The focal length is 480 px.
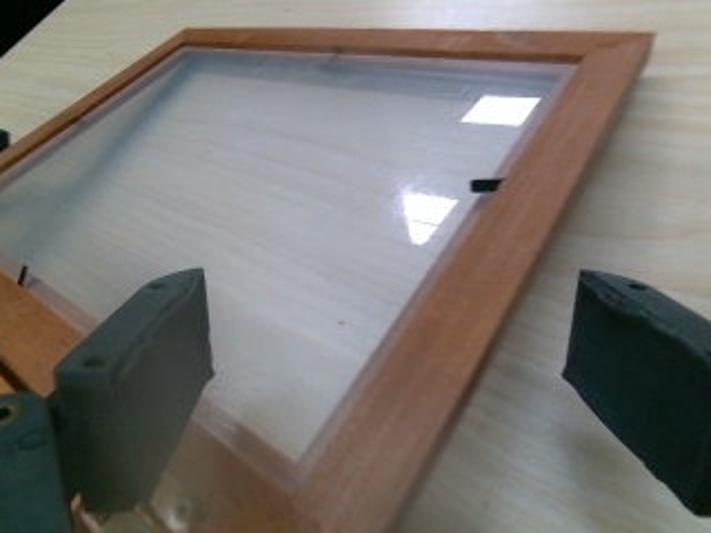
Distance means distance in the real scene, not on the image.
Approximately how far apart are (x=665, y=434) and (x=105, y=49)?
0.418 m

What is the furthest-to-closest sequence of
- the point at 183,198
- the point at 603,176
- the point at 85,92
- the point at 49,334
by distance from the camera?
the point at 85,92, the point at 183,198, the point at 603,176, the point at 49,334

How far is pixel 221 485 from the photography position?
0.084 meters

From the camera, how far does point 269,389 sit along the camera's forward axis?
15.2 cm

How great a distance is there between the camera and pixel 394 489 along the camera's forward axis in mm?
78

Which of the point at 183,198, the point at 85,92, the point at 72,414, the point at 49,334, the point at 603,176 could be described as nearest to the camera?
the point at 72,414

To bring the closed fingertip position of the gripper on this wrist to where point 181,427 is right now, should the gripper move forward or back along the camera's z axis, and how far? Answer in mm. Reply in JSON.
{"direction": "back", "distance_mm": 26}

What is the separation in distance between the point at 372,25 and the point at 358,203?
12.0 cm

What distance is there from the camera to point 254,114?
0.242 metres

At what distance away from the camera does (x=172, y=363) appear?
8.1cm

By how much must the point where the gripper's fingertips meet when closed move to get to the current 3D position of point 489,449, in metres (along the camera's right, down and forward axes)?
(0.028, 0.039, 0.012)

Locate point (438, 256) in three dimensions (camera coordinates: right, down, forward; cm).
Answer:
(2.7, -0.3, 16.0)

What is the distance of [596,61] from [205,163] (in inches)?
6.75

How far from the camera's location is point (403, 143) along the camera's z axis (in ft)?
0.640

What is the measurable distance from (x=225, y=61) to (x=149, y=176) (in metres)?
0.090

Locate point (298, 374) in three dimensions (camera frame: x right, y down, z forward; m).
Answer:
(-0.018, 0.034, 0.152)

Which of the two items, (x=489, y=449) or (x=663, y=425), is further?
(x=489, y=449)

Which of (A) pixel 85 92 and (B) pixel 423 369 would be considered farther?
(A) pixel 85 92

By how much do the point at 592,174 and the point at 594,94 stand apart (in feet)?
0.084

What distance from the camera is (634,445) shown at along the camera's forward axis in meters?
0.079

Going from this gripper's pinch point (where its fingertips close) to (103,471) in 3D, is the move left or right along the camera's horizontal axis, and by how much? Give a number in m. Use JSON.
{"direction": "left", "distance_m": 0.042}

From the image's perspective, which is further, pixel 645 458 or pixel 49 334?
pixel 49 334

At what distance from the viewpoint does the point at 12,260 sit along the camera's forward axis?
24.0 centimetres

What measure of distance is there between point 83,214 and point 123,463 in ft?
0.702

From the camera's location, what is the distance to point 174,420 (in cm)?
8.3

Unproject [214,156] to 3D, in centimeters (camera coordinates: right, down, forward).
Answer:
(-6.9, -5.4, 23.4)

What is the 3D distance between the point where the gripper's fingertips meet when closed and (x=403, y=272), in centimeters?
5.1
